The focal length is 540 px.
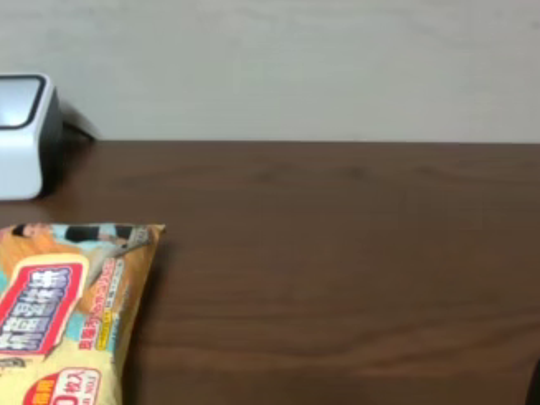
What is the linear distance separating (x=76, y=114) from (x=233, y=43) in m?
0.196

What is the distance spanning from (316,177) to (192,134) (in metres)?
0.164

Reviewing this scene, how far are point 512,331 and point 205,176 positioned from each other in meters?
0.311

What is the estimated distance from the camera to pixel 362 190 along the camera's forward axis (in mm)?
514

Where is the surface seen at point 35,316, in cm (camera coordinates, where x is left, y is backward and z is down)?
(13.3, -29.4, 6.4)

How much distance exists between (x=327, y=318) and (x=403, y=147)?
11.80 inches

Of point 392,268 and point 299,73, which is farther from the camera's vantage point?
point 299,73

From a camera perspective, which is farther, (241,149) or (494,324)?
(241,149)

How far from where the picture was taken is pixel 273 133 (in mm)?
614

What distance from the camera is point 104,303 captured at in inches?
12.06

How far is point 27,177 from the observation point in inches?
18.74

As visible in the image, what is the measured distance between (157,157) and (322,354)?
0.321 m

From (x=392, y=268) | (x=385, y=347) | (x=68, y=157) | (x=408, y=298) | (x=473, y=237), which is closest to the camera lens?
(x=385, y=347)

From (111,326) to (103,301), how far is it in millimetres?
23

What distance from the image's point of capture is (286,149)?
593 millimetres

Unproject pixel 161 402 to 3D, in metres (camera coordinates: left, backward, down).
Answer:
(0.061, -0.293, 0.112)

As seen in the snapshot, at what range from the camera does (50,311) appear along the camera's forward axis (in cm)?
29.9

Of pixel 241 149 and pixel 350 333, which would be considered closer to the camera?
pixel 350 333

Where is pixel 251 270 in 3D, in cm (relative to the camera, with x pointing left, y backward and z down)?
(1.4, -40.2, 5.1)

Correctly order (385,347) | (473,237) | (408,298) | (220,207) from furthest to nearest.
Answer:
(220,207), (473,237), (408,298), (385,347)

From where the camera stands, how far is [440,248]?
1.414ft

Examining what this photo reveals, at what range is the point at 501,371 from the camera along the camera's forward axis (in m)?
0.319

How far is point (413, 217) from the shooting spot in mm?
472
